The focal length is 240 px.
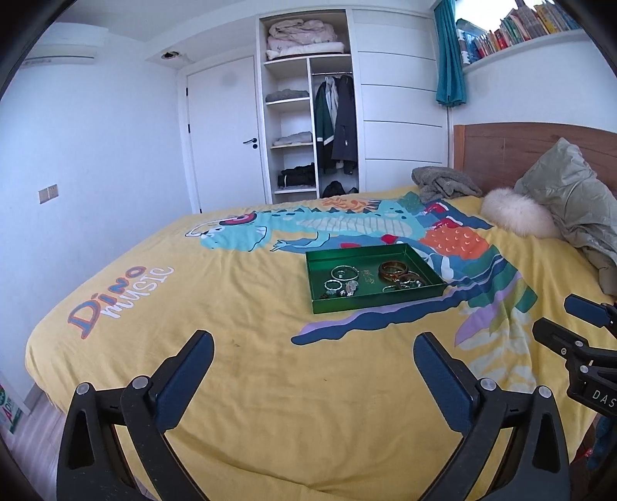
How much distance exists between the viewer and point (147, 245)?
0.933 meters

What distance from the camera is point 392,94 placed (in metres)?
1.362

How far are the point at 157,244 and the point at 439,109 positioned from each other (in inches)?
80.66

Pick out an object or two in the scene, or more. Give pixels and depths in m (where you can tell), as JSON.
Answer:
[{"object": "green tray", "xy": [366, 305], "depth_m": 0.470}, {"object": "wooden headboard", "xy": [521, 147]}, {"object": "grey folded cloth", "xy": [444, 183], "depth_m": 0.902}, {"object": "open wardrobe", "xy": [309, 116]}]

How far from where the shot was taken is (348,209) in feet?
3.650

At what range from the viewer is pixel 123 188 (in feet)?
4.758

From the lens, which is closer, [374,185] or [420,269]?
[420,269]

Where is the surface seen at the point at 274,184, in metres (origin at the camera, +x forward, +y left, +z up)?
(1.874, 0.325, 0.647)

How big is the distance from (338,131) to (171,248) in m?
1.404

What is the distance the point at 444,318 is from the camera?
0.413 metres

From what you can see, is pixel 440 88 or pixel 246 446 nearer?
pixel 246 446

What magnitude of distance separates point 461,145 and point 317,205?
1.074m

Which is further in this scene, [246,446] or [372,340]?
[372,340]

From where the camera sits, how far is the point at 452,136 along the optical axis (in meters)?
1.389

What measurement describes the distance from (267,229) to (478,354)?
32.58 inches

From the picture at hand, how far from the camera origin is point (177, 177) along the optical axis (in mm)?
2181

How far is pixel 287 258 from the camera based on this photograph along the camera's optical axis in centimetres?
68.2

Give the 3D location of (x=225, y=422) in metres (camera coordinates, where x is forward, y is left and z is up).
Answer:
(0.262, 0.126, -0.227)
